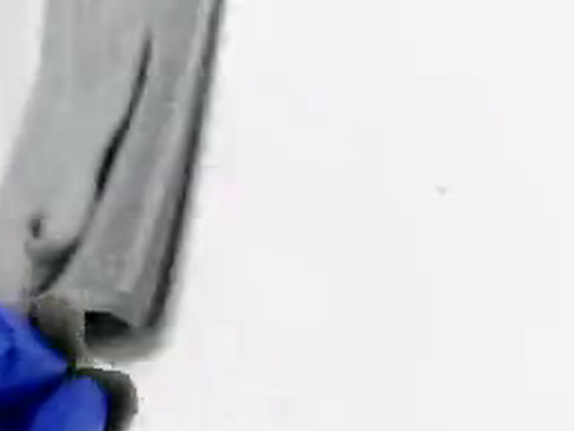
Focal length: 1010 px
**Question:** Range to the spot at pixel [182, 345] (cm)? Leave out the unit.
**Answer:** 22.7

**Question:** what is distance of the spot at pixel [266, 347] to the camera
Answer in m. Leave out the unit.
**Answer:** 0.197

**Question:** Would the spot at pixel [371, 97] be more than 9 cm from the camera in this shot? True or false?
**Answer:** true

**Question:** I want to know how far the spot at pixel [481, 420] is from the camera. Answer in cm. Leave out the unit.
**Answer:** 14.8

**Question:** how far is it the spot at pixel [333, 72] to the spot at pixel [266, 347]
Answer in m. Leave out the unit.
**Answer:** 0.057

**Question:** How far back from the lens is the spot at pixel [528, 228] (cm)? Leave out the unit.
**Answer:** 15.0

